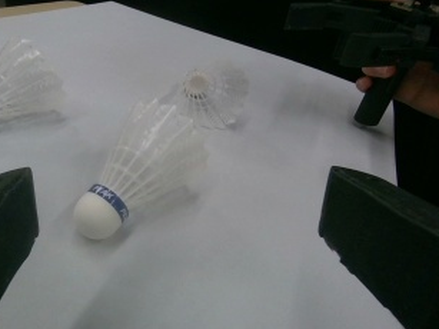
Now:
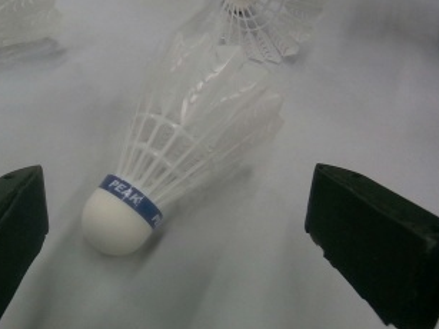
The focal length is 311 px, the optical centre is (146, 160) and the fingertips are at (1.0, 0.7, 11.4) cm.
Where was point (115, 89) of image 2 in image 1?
[100, 142]
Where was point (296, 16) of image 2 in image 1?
[233, 97]
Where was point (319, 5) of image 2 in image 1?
[245, 89]
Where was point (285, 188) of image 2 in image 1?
[224, 209]
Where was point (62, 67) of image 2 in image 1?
[63, 129]
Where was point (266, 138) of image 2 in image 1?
[199, 163]
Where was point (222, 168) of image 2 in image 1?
[170, 182]
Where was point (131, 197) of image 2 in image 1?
[108, 195]
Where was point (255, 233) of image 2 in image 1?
[201, 236]
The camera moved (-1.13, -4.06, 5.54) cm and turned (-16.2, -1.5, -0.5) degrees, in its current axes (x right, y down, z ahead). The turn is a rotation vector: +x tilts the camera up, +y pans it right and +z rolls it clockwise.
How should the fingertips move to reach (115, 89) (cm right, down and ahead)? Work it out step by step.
Match in image 1: (100, 142)
Lens distortion: small
With the camera's turn undone = (100, 142) rotated by (16.2, 1.5, 0.5) degrees = (106, 50)
Parallax in y = 50 - 89 = -39 px
Pixels from centre = 50 - 160 = -110 px
Depth = (focal length × move down - pixels from centre × move ahead) / parallax = (311 × (-4.06) - (-110) × 5.54) / (-39) = (-1262.66 - (-609.4)) / (-39) = -653.26 / (-39) = 16.8 cm
Right of the camera = (x - centre x) × depth / focal length = (115 - 146) × 16.8 / 311 = -1.7 cm
Down from the camera = (y - centre y) × depth / focal length = (89 - 160) × 16.8 / 311 = -3.8 cm
From the fingertips = (right, down, depth) - fingertips = (-1.7, -3.8, 16.8) - (1.0, 0.7, 11.4) = (-2.7, -4.5, 5.4) cm
Between the fingers? no
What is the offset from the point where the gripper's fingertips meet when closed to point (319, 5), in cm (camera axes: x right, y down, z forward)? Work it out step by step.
Match in image 1: (245, 89)
Lens distortion: small
With the camera's turn undone = (245, 89) rotated by (16.2, 1.5, 0.5) degrees = (267, -13)
Parallax in x = 267 - 319 = -52 px
Pixels from centre = 267 - 146 = 121 px
Depth = (focal length × move right - pixels from centre × move ahead) / parallax = (311 × (-1.13) - 121 × 5.54) / (-52) = (-351.43 - 670.34) / (-52) = -1021.77 / (-52) = 19.6 cm
Right of the camera ≈ 11.0 cm
Down from the camera ≈ -9.9 cm
From the fingertips = (right, down, depth) - fingertips = (11.0, -9.9, 19.6) - (1.0, 0.7, 11.4) = (10.0, -10.6, 8.2) cm
Between the fingers? no
